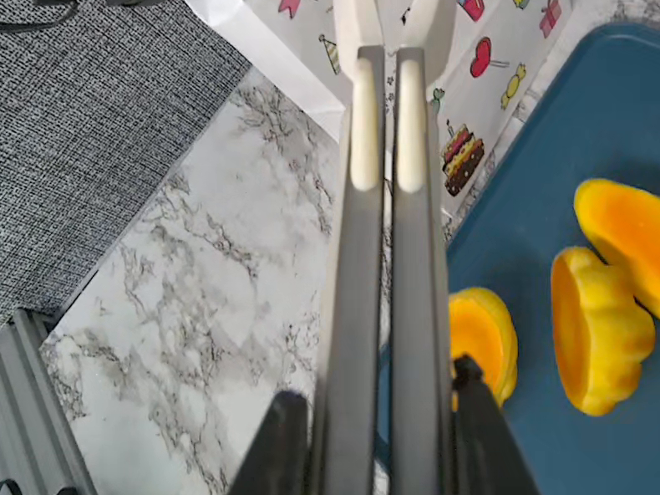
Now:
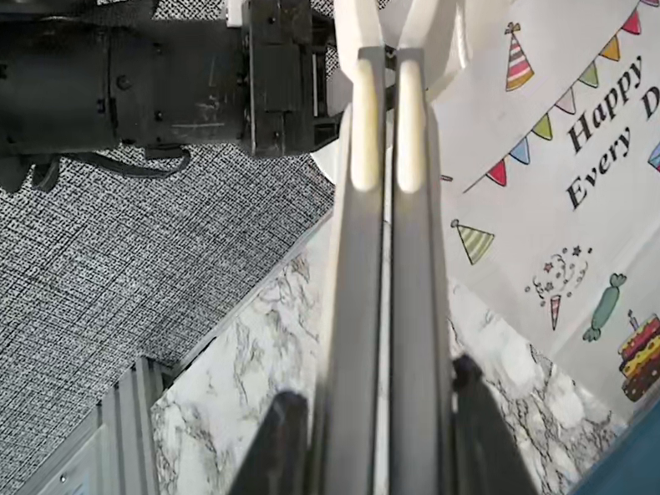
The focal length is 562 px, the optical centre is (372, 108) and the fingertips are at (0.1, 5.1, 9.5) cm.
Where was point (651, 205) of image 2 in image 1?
[458, 35]
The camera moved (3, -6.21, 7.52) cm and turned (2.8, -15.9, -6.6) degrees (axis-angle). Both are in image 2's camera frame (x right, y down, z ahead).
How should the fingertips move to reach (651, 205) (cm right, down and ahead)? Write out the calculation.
In image 1: (458, 35)
Lens distortion: small, but non-square pixels can throw off triangulation
Depth by eye ≈ 30.0 cm
Right of the camera ≈ 14.9 cm
Down from the camera ≈ 4.8 cm
From the fingertips = (right, down, depth) - fingertips = (14.9, 4.8, 30.0) - (0.1, 5.1, 9.5) = (14.8, -0.3, 20.5) cm
Between the fingers? no
